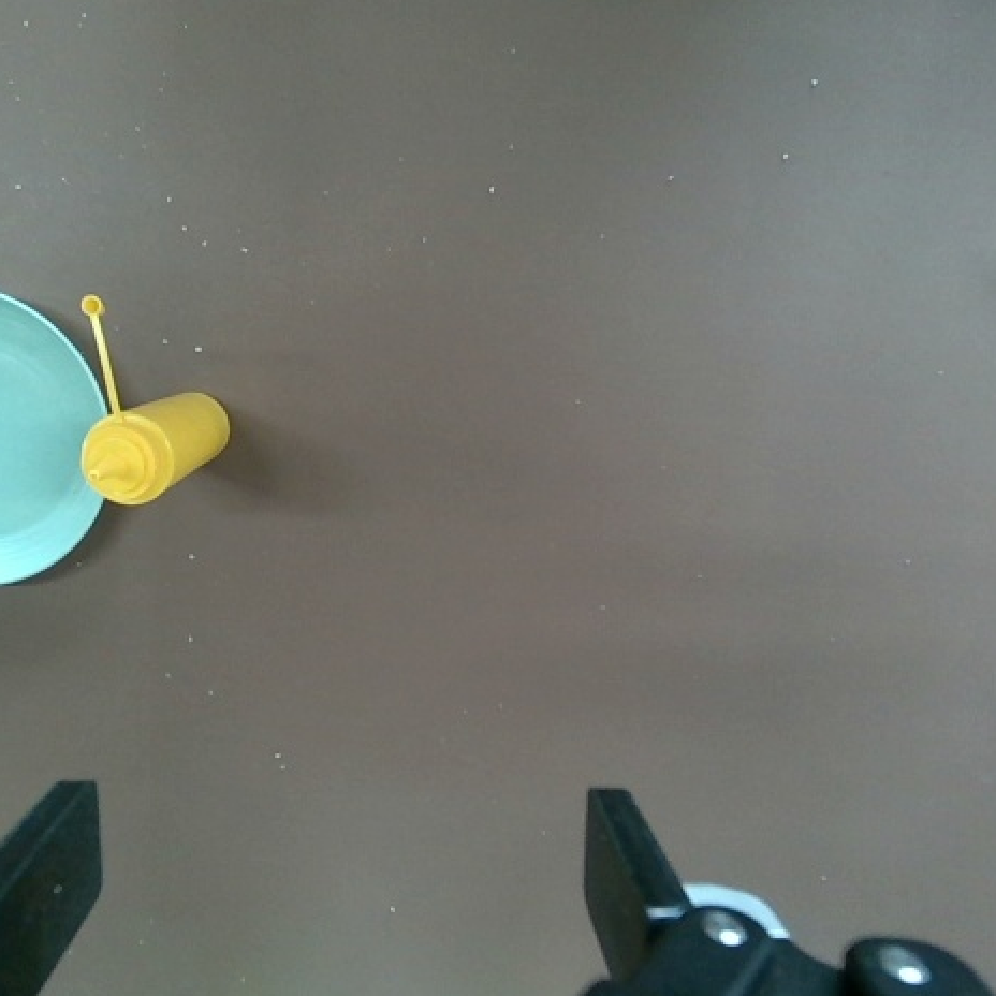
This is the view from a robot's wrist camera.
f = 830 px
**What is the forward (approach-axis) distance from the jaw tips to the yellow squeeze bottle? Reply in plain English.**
Along the gripper's pointing direction, the yellow squeeze bottle lies ahead of the fingertips by 25 centimeters.

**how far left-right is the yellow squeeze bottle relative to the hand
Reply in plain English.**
Taken left-right from the claw, the yellow squeeze bottle is located 12 centimeters to the left.

